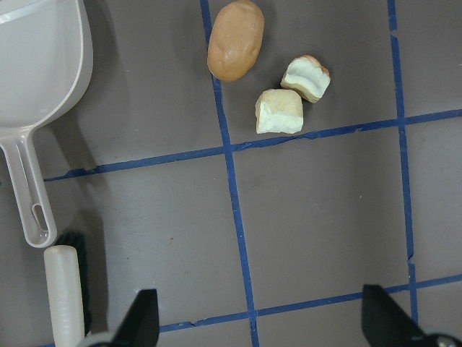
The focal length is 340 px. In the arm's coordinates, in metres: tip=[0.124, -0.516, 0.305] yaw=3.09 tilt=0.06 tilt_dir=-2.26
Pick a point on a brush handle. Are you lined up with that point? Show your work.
Brush handle: pixel (61, 263)
Going straight down, the gripper lands at: (234, 203)
Offset right in the image ≈ -0.209 m
Offset up in the image ≈ -0.059 m
Image right, in the arm's axes = (cos(yaw), sin(yaw)) = (cos(3.09), sin(3.09)) = (-0.999, 0.052)
Image up, in the arm's axes = (-sin(yaw), cos(yaw)) = (-0.052, -0.999)
Move = offset right * image right + offset up * image up = -0.209 * (-0.999, 0.052) + (-0.059) * (-0.052, -0.999) = (0.212, 0.048) m
New position = tip + move = (0.124, -0.516) + (0.212, 0.048) = (0.336, -0.468) m
Length of the move = sqrt(0.212^2 + 0.048^2) = 0.217 m
Lined up (within 0.02 m)? 0.217 >= 0.02, so no
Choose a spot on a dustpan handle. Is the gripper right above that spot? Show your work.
Dustpan handle: pixel (39, 225)
Going straight down, the gripper lands at: (234, 203)
Offset right in the image ≈ -0.217 m
Offset up in the image ≈ -0.007 m
Image right, in the arm's axes = (cos(yaw), sin(yaw)) = (cos(3.09), sin(3.09)) = (-0.999, 0.052)
Image up, in the arm's axes = (-sin(yaw), cos(yaw)) = (-0.052, -0.999)
Move = offset right * image right + offset up * image up = -0.217 * (-0.999, 0.052) + (-0.007) * (-0.052, -0.999) = (0.217, -0.004) m
New position = tip + move = (0.124, -0.516) + (0.217, -0.004) = (0.341, -0.520) m
Length of the move = sqrt(0.217^2 + (-0.004)^2) = 0.217 m
Lined up (within 0.02 m)? 0.217 >= 0.02, so no
